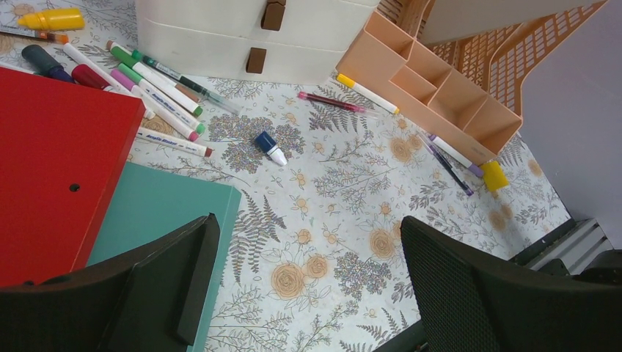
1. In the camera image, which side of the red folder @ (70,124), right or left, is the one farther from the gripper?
Left.
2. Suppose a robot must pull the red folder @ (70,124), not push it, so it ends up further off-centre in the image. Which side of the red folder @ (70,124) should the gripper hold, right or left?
Left.
